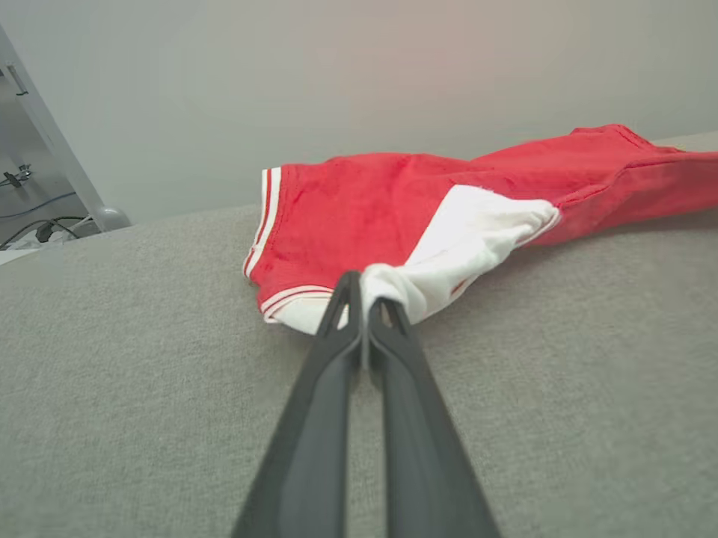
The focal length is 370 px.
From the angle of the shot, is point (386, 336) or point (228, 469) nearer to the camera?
point (386, 336)

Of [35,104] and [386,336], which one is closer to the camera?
[386,336]

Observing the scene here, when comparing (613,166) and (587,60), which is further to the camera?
(587,60)

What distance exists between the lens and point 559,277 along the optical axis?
0.237 m

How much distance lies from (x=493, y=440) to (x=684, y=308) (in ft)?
0.492

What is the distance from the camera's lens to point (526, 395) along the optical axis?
0.183 metres

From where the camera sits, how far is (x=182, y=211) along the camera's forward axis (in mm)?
574

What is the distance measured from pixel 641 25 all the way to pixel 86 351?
0.727m

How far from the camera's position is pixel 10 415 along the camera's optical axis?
0.192 meters

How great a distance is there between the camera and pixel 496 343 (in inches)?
8.06

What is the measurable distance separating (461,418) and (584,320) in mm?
98

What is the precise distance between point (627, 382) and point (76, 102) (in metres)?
0.619

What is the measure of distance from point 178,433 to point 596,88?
670mm

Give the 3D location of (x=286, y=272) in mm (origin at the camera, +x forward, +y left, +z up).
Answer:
(225, 44, -2)

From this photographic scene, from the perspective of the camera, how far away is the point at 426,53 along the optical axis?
0.462m

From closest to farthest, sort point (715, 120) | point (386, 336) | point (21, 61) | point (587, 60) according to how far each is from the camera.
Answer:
point (386, 336) < point (21, 61) < point (587, 60) < point (715, 120)

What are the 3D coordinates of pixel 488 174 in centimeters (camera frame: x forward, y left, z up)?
(27.8, -9.9, 7.3)

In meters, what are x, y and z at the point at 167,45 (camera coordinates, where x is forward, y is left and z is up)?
(0.412, 0.227, 0.266)

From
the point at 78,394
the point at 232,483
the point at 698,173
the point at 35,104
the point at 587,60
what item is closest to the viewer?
the point at 232,483

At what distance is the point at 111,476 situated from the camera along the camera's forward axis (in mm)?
167

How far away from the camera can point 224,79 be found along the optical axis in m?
0.448

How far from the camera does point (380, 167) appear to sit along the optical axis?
11.30 inches

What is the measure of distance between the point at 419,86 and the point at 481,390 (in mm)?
437
